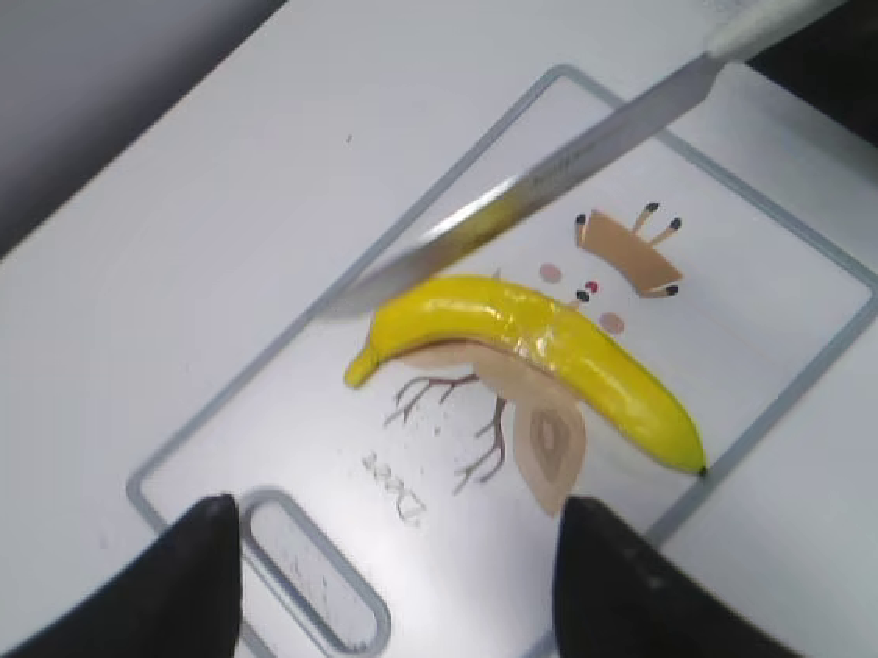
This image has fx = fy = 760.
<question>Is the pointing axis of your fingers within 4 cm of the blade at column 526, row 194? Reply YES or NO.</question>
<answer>NO</answer>
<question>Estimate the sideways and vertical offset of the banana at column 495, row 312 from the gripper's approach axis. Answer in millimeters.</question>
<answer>right: 53 mm, then down: 45 mm</answer>
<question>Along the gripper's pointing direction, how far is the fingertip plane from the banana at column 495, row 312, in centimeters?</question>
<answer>about 27.1 cm</answer>
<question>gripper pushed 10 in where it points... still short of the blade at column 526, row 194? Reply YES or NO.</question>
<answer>YES</answer>
